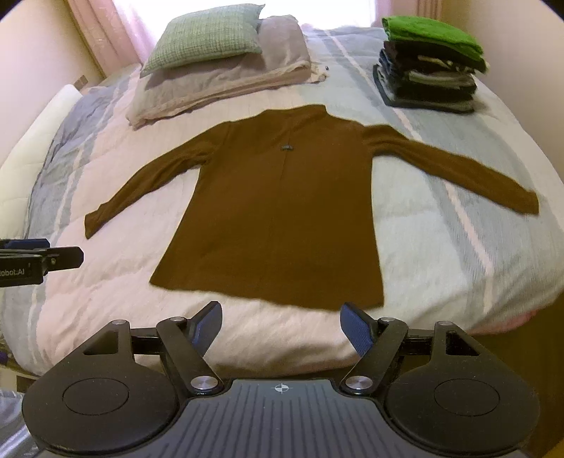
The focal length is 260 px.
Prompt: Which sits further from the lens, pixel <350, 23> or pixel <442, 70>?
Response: Pixel <350, 23>.

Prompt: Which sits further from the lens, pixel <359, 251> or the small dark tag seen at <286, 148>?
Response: The small dark tag seen at <286, 148>.

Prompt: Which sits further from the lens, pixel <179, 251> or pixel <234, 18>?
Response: Pixel <234, 18>.

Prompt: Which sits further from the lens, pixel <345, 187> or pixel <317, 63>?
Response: Pixel <317, 63>.

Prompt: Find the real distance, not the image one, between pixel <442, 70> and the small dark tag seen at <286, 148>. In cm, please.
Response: 53.9 cm.

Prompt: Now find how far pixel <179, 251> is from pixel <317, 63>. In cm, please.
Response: 80.2 cm.

